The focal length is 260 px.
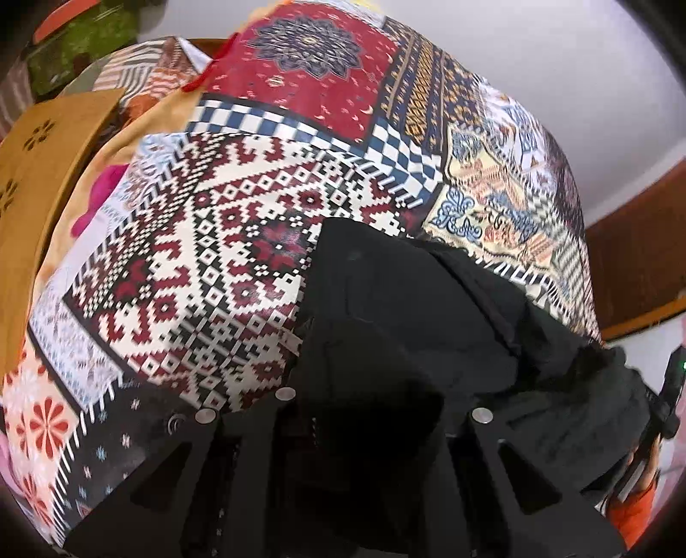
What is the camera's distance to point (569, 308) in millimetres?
212

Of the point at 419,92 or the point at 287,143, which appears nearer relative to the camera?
the point at 287,143

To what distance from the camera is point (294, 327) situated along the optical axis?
159 millimetres

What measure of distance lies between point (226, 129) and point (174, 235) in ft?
0.299

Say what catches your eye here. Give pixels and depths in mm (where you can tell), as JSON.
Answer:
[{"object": "patchwork cover", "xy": [240, 240], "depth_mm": 171}, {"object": "large black zip jacket", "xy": [420, 309]}, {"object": "wooden board", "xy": [38, 171]}]

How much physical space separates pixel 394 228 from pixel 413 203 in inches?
1.16

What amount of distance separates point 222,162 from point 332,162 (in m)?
0.085

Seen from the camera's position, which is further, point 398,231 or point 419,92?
point 419,92

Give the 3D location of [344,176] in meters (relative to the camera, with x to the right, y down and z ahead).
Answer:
(0.001, -0.077, 0.191)

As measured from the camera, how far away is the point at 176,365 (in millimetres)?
126

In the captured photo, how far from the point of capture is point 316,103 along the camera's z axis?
7.25 inches

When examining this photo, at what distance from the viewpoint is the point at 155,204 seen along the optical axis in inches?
6.24

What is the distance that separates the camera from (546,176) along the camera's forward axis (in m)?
0.336

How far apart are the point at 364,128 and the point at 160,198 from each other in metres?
0.178

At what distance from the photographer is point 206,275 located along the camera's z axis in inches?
6.12

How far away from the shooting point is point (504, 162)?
0.291 m

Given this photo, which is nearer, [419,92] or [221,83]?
[221,83]

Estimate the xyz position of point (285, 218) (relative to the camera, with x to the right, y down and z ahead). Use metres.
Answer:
(-0.041, -0.042, 0.181)
